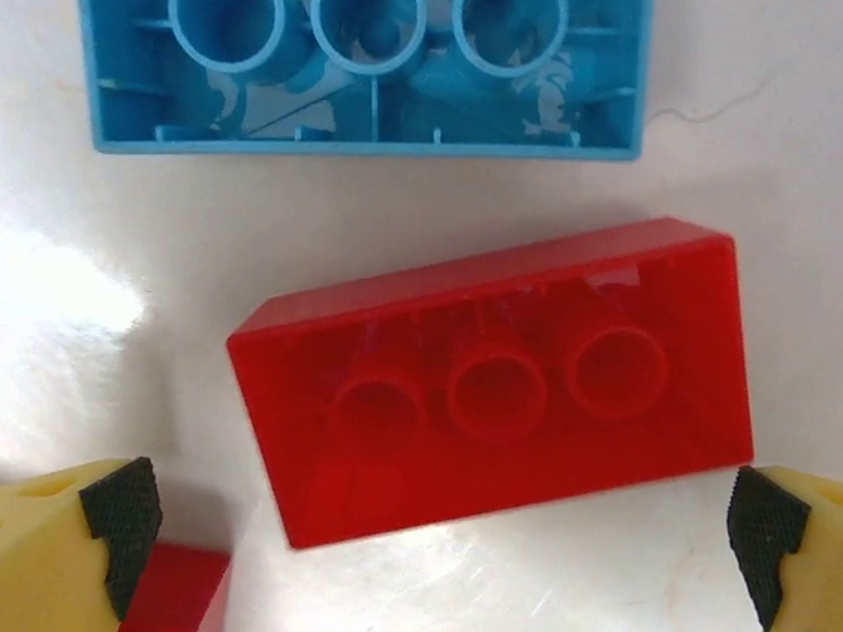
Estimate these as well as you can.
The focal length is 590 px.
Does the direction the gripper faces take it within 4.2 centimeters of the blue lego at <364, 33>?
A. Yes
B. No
B.
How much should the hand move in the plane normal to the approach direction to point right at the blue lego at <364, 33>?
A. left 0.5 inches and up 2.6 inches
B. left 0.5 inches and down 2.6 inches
A.
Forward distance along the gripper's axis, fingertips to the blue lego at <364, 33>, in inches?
0.8 inches
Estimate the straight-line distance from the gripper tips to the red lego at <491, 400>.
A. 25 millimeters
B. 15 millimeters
A.
